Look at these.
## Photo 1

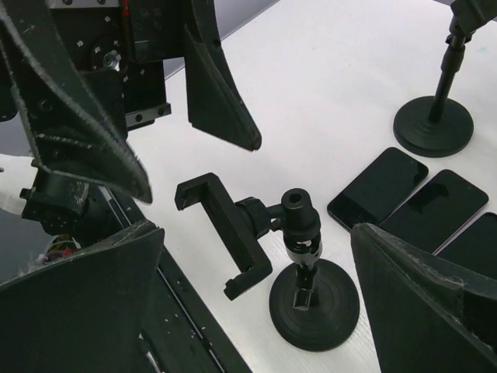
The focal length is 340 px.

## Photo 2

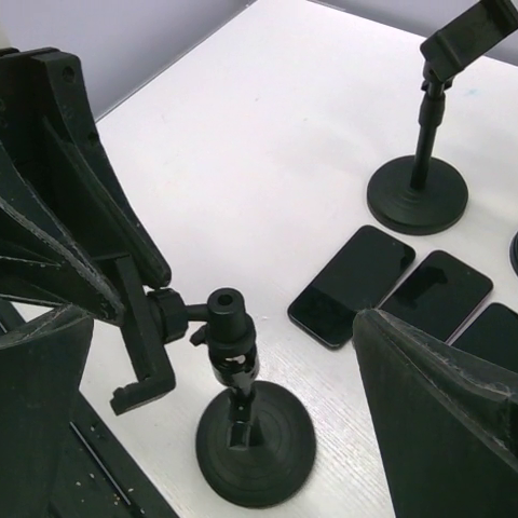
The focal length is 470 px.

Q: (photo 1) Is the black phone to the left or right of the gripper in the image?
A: Right.
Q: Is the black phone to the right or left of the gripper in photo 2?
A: Right.
